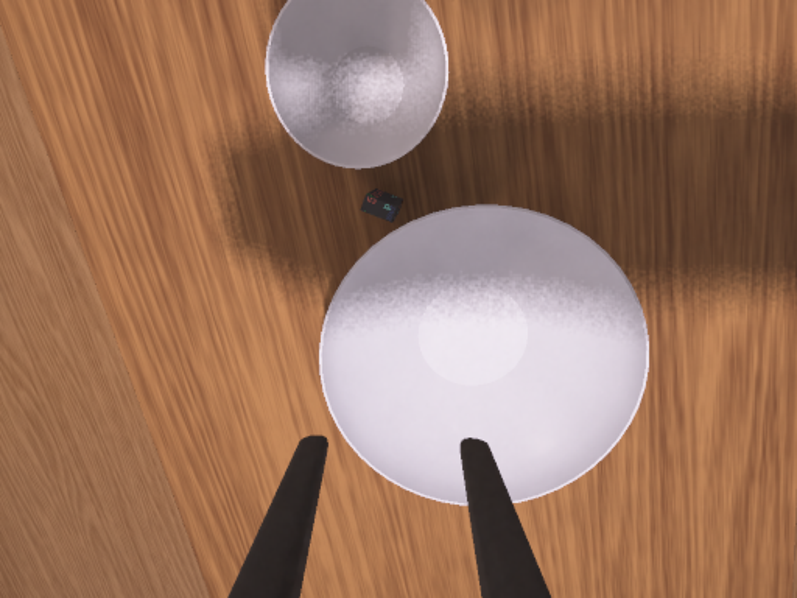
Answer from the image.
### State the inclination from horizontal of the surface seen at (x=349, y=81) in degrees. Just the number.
0

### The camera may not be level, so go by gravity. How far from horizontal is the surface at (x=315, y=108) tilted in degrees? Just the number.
55

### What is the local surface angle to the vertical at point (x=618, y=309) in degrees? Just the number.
33

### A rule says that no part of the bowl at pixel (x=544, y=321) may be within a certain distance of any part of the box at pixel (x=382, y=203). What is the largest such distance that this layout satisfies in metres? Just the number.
0.007

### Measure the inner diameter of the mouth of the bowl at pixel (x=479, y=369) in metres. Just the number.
0.243

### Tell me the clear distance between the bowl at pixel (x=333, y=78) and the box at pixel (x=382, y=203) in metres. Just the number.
0.018

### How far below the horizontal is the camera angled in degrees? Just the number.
73

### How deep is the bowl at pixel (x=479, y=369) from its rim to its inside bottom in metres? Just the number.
0.072

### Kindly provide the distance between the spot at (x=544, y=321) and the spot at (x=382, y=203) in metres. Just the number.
0.179

